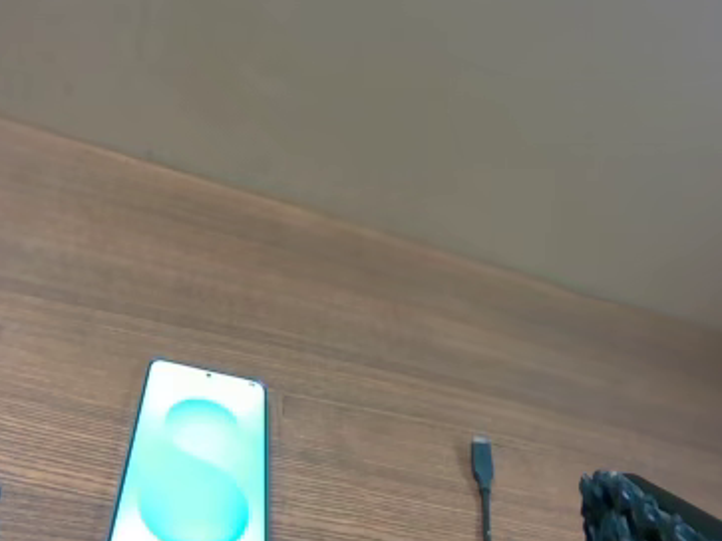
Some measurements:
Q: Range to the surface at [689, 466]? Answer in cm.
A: I'd say 50.5 centimeters.
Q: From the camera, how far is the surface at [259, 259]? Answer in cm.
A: 51.5 centimeters, roughly.
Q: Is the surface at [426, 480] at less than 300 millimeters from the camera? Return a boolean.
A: false
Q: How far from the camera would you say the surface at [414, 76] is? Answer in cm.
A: Roughly 59.0 centimeters.
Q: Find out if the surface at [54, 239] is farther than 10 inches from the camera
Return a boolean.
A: true
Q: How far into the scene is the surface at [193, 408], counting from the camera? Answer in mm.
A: It's roughly 335 millimeters from the lens.
